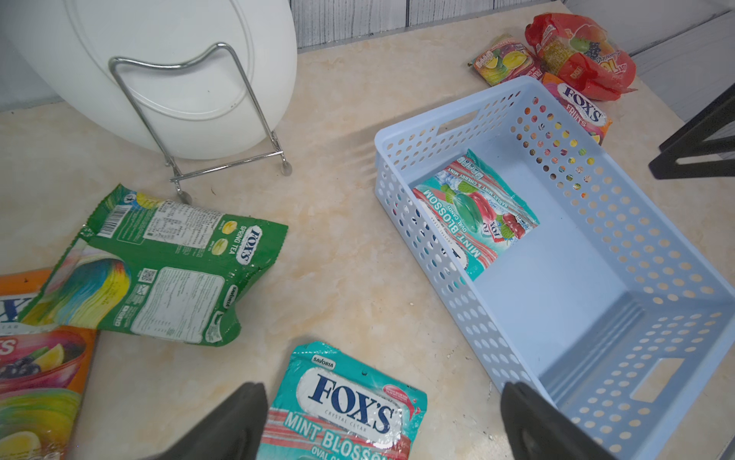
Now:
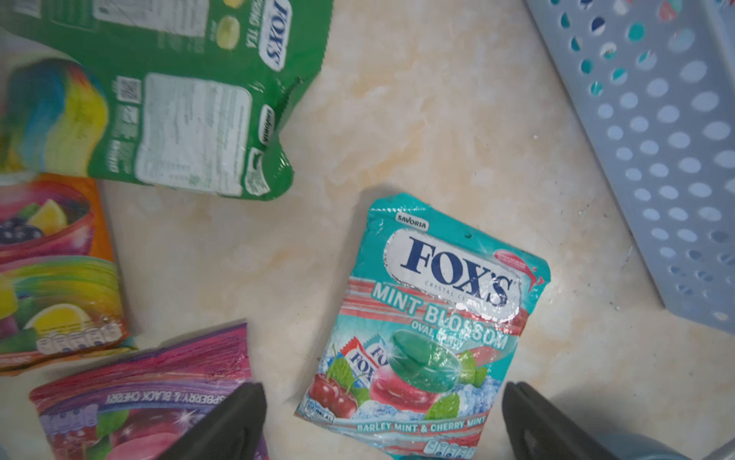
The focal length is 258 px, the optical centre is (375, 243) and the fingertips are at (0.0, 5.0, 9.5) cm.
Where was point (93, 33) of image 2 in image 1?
[139, 245]
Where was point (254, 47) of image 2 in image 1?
[233, 254]
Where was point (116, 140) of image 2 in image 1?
[127, 305]
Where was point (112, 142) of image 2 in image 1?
[123, 306]
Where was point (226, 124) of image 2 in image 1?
[203, 296]
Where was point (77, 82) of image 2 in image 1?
[116, 271]
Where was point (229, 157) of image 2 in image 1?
[199, 317]
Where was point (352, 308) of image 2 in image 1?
[267, 436]
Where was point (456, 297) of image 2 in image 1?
[348, 424]
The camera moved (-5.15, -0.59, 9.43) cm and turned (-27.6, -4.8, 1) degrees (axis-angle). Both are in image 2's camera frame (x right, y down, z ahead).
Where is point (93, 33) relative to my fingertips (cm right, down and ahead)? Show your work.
Match in image 1: (139, 245)
Lens distortion: small, but non-square pixels can throw off triangulation
Depth ≈ 13.9 cm
Right of the camera ≈ -15.2 cm
Down from the camera ≈ -10.6 cm
Offset = (right, down, depth) - fingertips = (-15.2, -10.6, 13.9) - (0.0, 5.0, 9.5) = (-15.2, -15.6, 4.4) cm
Would closing now pinch that exact spot? no
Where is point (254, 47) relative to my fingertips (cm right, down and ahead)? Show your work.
Match in image 1: (233, 254)
Lens distortion: small, but non-square pixels can throw off triangulation
Depth ≈ 14.9 cm
Right of the camera ≈ -7.1 cm
Down from the camera ≈ -10.6 cm
Offset = (right, down, depth) - fingertips = (-7.1, -10.6, 14.9) - (0.0, 5.0, 9.5) = (-7.1, -15.6, 5.4) cm
Would closing now pinch that exact spot? no
